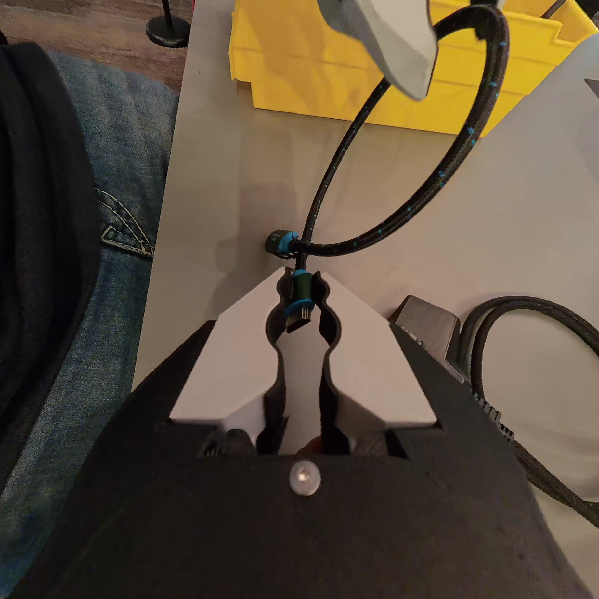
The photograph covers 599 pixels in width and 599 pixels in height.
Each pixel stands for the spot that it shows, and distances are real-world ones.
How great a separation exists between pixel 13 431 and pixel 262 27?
0.326m

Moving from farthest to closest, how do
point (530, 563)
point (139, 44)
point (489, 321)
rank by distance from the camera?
point (139, 44) > point (489, 321) > point (530, 563)

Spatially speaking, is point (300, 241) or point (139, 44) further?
point (139, 44)

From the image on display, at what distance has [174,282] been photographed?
0.616ft

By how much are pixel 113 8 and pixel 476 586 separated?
93.32 inches

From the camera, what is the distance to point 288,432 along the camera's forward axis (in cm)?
16.2

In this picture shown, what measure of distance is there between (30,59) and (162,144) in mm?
104

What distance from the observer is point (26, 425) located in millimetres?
163

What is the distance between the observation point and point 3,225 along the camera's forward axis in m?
0.153

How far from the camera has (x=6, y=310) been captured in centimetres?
14.5

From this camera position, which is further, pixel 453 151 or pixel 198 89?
pixel 198 89

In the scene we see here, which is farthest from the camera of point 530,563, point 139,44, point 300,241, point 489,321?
point 139,44

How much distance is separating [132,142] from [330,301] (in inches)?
10.00

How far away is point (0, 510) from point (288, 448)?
6.84 inches

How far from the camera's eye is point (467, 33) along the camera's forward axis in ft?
0.676

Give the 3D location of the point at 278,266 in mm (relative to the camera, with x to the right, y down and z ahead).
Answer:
(-16, -26, 204)

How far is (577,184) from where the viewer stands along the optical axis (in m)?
0.295

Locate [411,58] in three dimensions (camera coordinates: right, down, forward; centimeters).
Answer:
(4.7, -10.1, 10.8)

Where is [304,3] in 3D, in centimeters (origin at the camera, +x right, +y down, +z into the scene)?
(0.4, -21.5, 18.9)

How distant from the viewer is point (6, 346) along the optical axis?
0.142 metres

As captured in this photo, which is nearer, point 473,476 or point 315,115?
point 473,476

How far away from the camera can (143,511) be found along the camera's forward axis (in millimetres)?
45

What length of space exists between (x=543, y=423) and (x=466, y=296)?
0.336 ft
